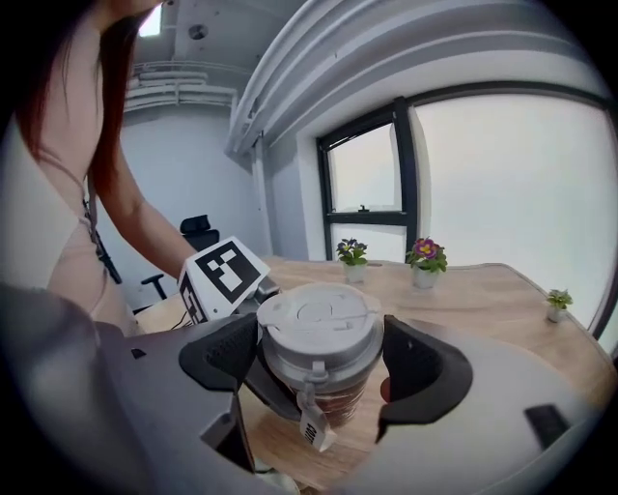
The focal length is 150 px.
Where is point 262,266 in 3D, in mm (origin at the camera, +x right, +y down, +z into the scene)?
(-62, 23, 164)

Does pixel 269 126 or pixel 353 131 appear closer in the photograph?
pixel 353 131

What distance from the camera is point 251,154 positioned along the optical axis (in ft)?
5.71

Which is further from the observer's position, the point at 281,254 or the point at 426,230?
the point at 281,254

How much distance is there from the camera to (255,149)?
5.325 ft

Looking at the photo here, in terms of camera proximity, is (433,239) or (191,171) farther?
(191,171)

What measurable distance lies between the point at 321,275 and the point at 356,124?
51.45 inches

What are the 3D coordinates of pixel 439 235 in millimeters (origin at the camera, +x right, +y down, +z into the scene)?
(883, -80, 848)

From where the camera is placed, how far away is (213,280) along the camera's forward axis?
4.34 inches

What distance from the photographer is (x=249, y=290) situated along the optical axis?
0.438 feet

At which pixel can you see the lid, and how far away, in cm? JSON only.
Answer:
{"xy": [319, 324], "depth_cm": 7.1}

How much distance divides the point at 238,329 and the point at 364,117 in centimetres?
150.2

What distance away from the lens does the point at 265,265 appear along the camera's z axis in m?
0.17

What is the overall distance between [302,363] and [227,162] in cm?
246.0

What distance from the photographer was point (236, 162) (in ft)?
5.97

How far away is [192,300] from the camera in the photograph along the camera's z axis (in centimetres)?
10.3

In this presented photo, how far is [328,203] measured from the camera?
1.54 metres

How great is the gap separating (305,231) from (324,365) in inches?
57.75
